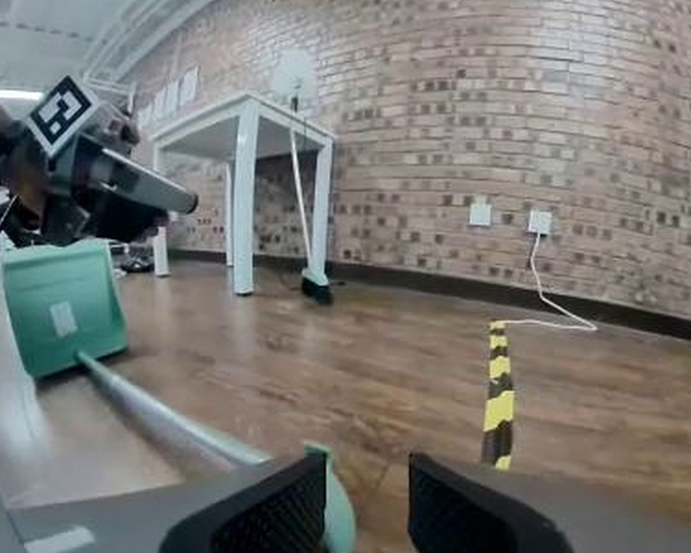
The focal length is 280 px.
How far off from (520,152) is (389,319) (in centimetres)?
93.6

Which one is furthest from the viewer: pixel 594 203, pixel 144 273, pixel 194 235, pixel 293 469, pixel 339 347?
pixel 194 235

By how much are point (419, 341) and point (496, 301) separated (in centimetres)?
69.0

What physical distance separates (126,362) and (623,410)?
95.1 centimetres

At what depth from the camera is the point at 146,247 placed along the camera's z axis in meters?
2.60

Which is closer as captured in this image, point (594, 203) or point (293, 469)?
point (293, 469)

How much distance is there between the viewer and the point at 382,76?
1299mm

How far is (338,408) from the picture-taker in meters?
0.37

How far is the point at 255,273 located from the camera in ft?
5.22

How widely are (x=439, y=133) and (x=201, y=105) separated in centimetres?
189.0

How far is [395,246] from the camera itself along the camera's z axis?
53.39 inches

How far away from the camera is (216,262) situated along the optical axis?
2033 mm

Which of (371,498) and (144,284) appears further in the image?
(144,284)

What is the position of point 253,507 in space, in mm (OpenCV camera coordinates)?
(-26, 60, 57)

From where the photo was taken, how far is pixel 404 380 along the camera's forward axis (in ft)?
1.49

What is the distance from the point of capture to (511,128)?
1045mm

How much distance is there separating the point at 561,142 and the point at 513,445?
4.099ft

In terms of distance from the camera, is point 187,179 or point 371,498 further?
point 187,179

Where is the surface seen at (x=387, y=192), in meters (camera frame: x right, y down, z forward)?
(0.203, -0.415, 1.350)

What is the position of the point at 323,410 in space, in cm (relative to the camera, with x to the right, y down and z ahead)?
(-3.4, 18.8, 36.5)

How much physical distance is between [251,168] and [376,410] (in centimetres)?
96.9

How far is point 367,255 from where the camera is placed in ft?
4.70

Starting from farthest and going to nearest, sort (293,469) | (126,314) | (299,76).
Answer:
(299,76) → (126,314) → (293,469)
